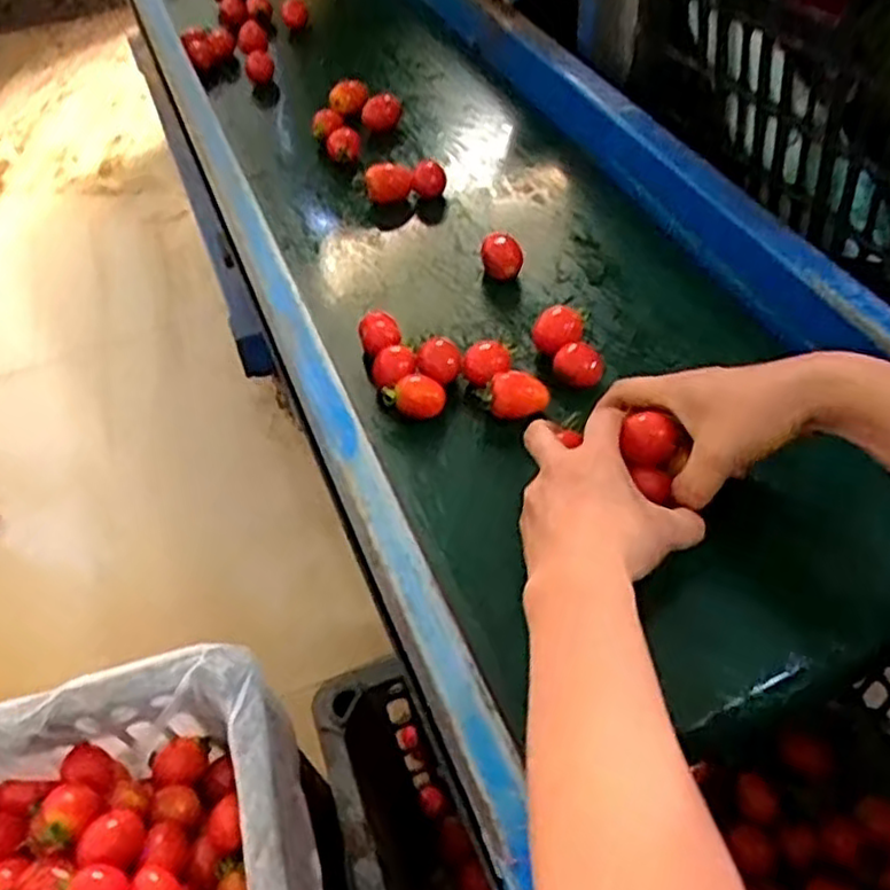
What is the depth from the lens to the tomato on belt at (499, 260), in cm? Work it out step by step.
Edge pixels: (502, 232), (502, 282)
Actual size parallel to the image plane: about 4.1 cm
Size in pixels = 282 - 232 = 50 px
Focal length: about 780 px
Distance from the camera = focal length * actual size / size in pixels = 780 * 4.1 / 50 = 64.0 cm
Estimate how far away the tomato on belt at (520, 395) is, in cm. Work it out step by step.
Edge pixels: (490, 395), (550, 395)
Actual size parallel to the image plane: about 4.2 cm
Size in pixels = 550 - 490 = 60 px
Distance from the camera = focal length * actual size / size in pixels = 780 * 4.2 / 60 = 54.6 cm
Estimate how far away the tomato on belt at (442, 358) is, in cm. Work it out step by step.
Edge pixels: (442, 336), (442, 385)
Actual size parallel to the image plane: about 3.5 cm
Size in pixels = 385 - 336 = 49 px
Distance from the camera = focal length * actual size / size in pixels = 780 * 3.5 / 49 = 55.7 cm
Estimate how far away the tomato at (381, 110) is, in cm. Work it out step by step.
Edge pixels: (361, 112), (402, 112)
Actual size parallel to the image plane: about 4.1 cm
Size in pixels = 402 - 361 = 41 px
Distance from the camera = focal length * actual size / size in pixels = 780 * 4.1 / 41 = 78.0 cm
